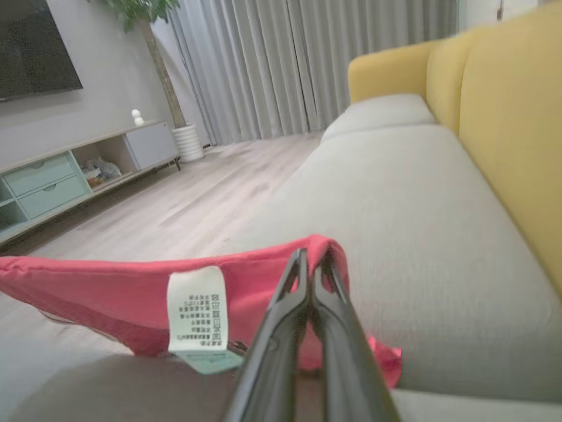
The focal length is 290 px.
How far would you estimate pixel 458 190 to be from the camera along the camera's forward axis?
55.4 cm

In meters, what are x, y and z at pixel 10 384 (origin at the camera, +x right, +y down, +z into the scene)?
(-0.321, 0.205, 0.336)

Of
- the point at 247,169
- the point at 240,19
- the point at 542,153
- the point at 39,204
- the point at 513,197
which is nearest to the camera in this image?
the point at 542,153

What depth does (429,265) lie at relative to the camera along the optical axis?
37.3 cm

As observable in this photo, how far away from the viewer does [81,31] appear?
100.13 inches

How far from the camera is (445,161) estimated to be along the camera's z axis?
2.342ft

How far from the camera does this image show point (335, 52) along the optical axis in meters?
3.05

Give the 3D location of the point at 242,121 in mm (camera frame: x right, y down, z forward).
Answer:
(-464, -1104, 3710)

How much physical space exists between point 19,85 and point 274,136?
231.3 centimetres

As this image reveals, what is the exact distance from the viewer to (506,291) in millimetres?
318

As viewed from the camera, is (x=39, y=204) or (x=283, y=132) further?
(x=283, y=132)

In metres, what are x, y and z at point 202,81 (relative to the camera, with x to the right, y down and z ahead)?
(-0.929, -1.546, 3.671)

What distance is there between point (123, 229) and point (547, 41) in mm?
2011

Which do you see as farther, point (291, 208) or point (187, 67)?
point (187, 67)

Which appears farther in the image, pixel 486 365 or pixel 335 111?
pixel 335 111

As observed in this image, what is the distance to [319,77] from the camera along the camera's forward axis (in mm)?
3199

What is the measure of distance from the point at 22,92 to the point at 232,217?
171.0 centimetres

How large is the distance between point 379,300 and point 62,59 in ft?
9.46

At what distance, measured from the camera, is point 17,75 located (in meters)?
2.02

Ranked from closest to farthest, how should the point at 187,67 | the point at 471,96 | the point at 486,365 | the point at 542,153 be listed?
the point at 486,365, the point at 542,153, the point at 471,96, the point at 187,67

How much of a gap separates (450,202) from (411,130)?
64.0cm

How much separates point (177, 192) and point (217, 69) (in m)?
1.94

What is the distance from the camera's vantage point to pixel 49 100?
2.28 meters
